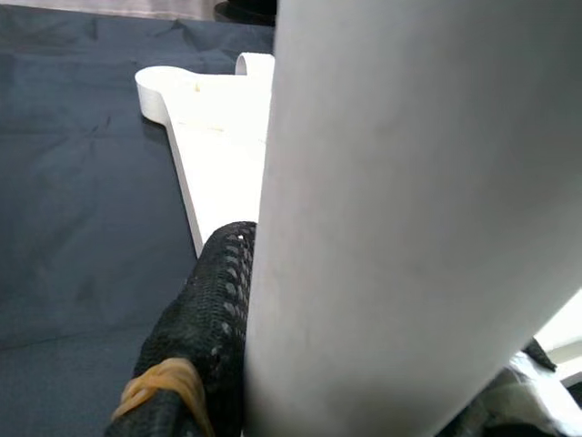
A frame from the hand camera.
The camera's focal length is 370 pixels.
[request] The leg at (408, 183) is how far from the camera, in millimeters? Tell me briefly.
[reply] The depth is 53 mm.
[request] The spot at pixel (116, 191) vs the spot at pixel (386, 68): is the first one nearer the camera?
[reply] no
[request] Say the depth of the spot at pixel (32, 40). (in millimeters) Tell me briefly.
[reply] Close to 404 mm.
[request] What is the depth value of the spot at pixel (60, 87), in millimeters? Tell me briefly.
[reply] Its depth is about 346 mm.
